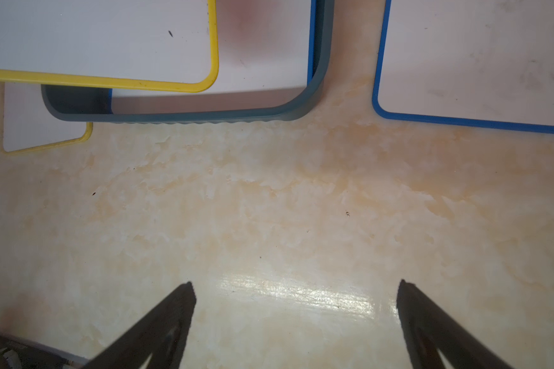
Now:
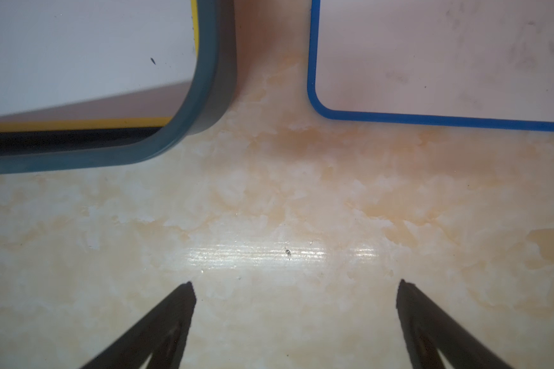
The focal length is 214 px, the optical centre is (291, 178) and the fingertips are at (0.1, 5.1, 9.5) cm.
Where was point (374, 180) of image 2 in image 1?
[418, 163]
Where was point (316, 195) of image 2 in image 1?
[372, 171]
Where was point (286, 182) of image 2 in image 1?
[351, 160]
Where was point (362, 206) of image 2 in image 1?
[408, 182]
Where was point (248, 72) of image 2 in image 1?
[330, 88]
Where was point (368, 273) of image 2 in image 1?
[412, 238]
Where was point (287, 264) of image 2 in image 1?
[346, 224]
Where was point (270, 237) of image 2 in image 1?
[335, 201]
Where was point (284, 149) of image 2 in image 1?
[352, 138]
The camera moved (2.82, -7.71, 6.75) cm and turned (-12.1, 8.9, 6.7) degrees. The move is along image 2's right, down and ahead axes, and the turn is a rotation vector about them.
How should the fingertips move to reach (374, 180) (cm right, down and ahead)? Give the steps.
In image 1: (418, 163)
Lens distortion: small
With the camera's turn undone = (418, 163) rotated by (12.1, -8.9, -6.7) degrees = (376, 107)
Disparity in y = 107 - 180 = -73 px
Pixels from centre = 107 - 178 = -71 px
Depth = (focal length * move down - pixels from centre * move ahead) / disparity = (214 * (-7.71) - (-71) * 6.75) / (-73) = (-1649.94 - (-479.25)) / (-73) = -1170.69 / (-73) = 16.0 cm
Right of the camera = (x - centre x) * depth / focal length = (374 - 291) * 16.0 / 214 = 6.2 cm
Down from the camera = (y - centre y) * depth / focal length = (180 - 178) * 16.0 / 214 = 0.1 cm
Offset = (right, down, depth) - fingertips = (6.2, 0.1, 16.0) - (0.1, 5.1, 9.5) = (6.1, -5.0, 6.5) cm
If I closed now, would that point be between the fingertips? no
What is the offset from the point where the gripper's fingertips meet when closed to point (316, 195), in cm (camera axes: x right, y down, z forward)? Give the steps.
In image 1: (372, 171)
Lens distortion: small
With the camera's turn undone = (372, 171) rotated by (12.1, -8.9, -6.7) degrees = (334, 119)
Disparity in y = 119 - 195 = -76 px
Pixels from centre = 119 - 178 = -59 px
Depth = (focal length * move down - pixels from centre * move ahead) / disparity = (214 * (-7.71) - (-59) * 6.75) / (-76) = (-1649.94 - (-398.25)) / (-76) = -1251.69 / (-76) = 16.5 cm
Right of the camera = (x - centre x) * depth / focal length = (316 - 291) * 16.5 / 214 = 1.9 cm
Down from the camera = (y - centre y) * depth / focal length = (195 - 178) * 16.5 / 214 = 1.3 cm
Offset = (right, down, depth) - fingertips = (1.9, 1.3, 16.5) - (0.1, 5.1, 9.5) = (1.8, -3.8, 7.0) cm
If I closed now, would that point be between the fingertips? no
